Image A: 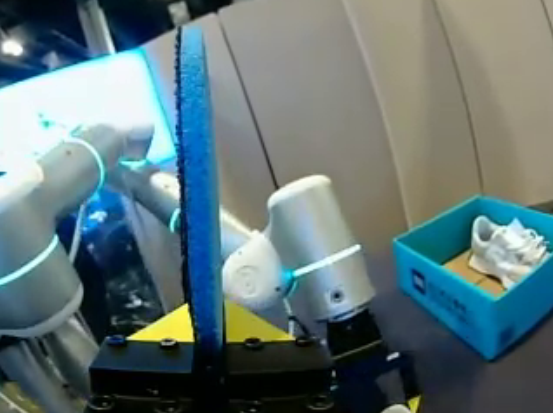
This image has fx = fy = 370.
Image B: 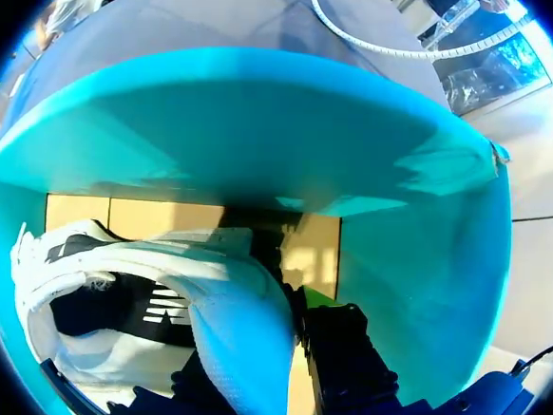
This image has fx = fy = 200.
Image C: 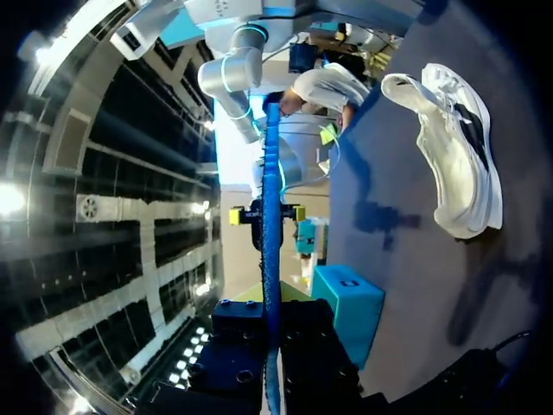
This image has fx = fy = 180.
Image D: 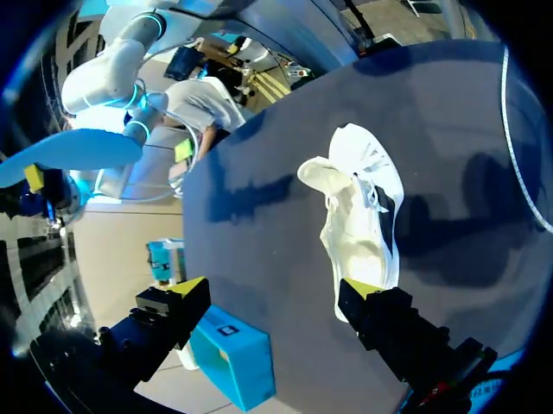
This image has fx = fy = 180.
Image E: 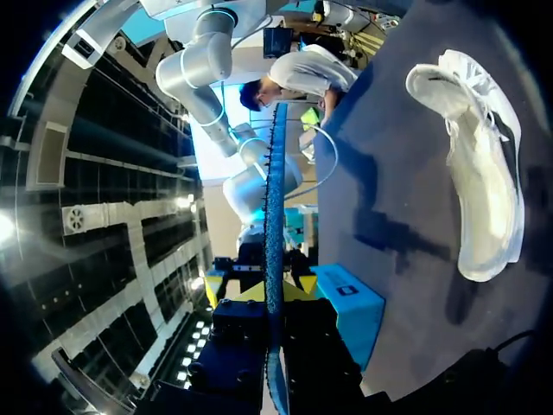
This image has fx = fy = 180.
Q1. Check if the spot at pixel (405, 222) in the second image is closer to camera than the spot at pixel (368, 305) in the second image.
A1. yes

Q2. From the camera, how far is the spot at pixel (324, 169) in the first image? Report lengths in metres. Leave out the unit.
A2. 2.02

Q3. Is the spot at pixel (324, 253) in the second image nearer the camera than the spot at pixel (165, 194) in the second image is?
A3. no

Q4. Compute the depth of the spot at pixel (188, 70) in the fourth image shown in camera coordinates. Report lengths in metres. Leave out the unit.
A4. 1.62

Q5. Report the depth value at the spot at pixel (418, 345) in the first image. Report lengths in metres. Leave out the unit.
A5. 0.68

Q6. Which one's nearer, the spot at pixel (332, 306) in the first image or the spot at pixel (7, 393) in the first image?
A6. spot at pixel (332, 306) in the first image

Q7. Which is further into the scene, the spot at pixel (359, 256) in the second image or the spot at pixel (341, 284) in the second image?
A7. spot at pixel (341, 284) in the second image

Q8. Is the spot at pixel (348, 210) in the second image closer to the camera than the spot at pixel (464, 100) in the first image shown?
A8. yes

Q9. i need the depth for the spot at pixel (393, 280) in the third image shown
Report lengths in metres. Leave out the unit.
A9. 0.37

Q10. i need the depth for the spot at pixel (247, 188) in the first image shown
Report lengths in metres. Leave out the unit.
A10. 2.07

